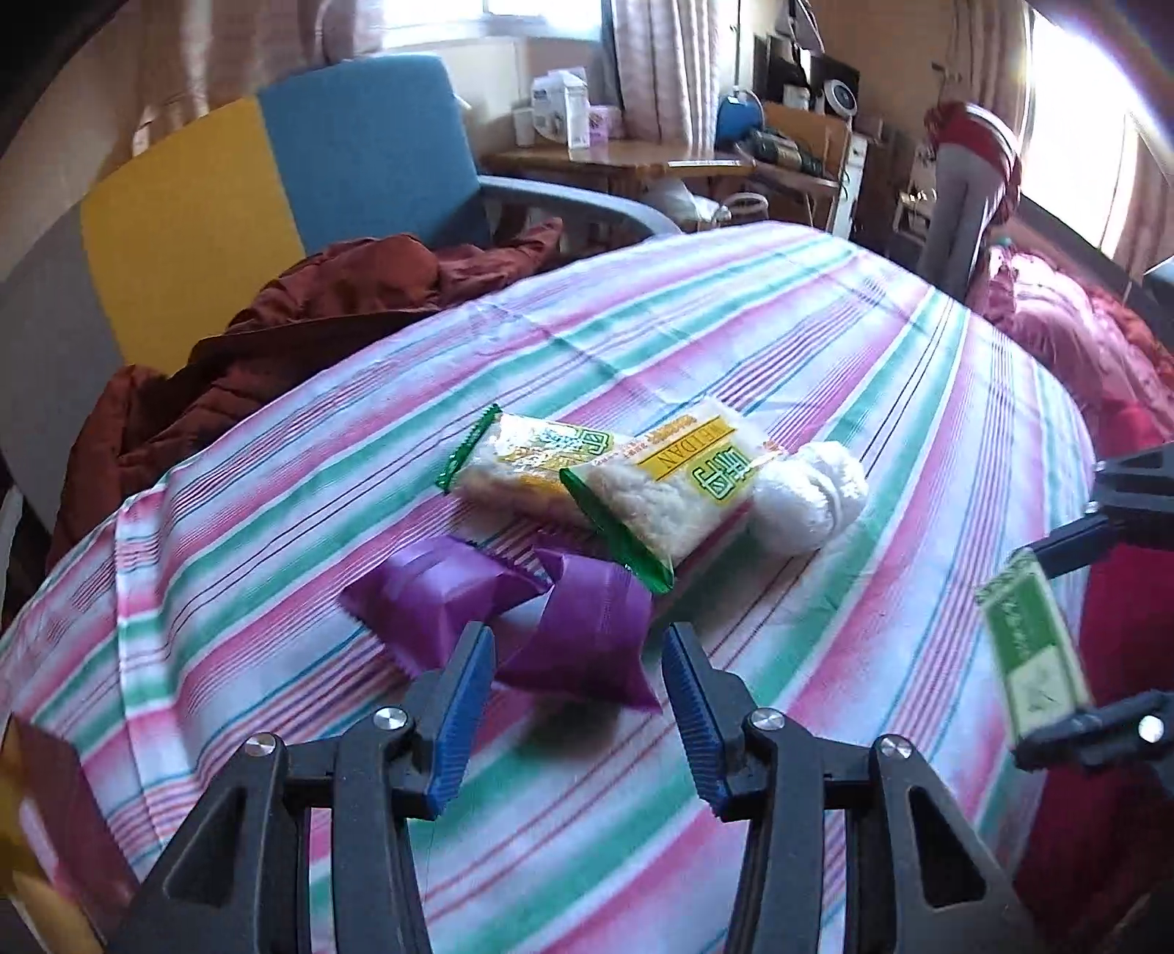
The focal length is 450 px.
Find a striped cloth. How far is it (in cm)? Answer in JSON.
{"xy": [250, 528], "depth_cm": 20.2}
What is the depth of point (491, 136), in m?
0.90
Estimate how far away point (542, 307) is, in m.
0.33
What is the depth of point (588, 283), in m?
0.35
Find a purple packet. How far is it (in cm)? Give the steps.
Position in the image: (585, 643)
Edges: (577, 697), (601, 560)
Apparent size = √((601 − 577)² + (697 − 560)²) = 139 px
True size ≈ 4.7 cm
Depth = focal length × true size ÷ apparent size = 450 × 4.7 ÷ 139 = 15.2 cm
